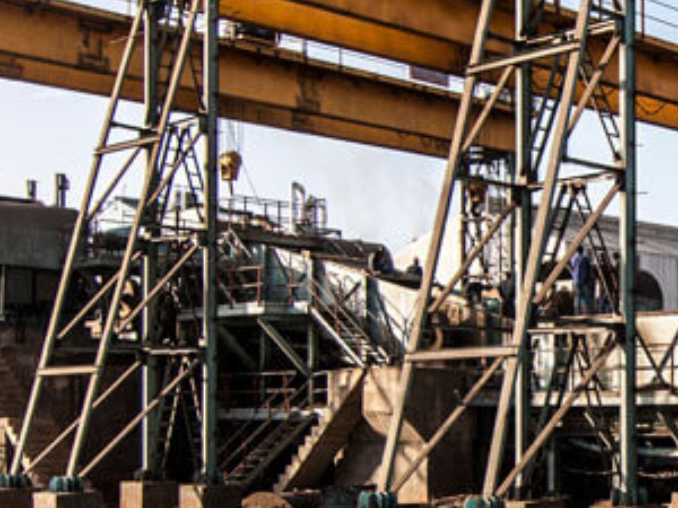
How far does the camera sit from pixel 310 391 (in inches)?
1179

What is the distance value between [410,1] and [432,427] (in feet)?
24.7

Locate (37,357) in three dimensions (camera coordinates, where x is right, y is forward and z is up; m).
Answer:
(-5.87, 30.25, -2.01)

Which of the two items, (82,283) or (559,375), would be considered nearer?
(559,375)

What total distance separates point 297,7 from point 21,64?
538cm

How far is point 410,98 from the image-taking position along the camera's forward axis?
3526 centimetres

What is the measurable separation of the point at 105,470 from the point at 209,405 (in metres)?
6.55

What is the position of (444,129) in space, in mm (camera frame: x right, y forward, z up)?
(2464, 35998, 2919)

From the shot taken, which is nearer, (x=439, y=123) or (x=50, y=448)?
(x=50, y=448)

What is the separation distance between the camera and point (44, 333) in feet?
100

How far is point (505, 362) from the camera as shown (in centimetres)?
2016

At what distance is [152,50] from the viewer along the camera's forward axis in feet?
85.9

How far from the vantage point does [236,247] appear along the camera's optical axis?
3182 centimetres

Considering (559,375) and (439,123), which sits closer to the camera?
(559,375)

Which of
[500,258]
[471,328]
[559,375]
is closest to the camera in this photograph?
[559,375]

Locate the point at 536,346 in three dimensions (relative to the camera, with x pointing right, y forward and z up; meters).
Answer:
(3.57, 27.96, -1.66)

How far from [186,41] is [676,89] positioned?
13.4 meters

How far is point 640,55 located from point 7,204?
44.8 feet

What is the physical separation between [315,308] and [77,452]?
694cm

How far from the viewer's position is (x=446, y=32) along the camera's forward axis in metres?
27.6

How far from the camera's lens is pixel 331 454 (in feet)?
93.8

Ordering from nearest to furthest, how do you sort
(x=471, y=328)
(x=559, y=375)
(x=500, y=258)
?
1. (x=559, y=375)
2. (x=471, y=328)
3. (x=500, y=258)

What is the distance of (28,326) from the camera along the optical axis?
100 ft
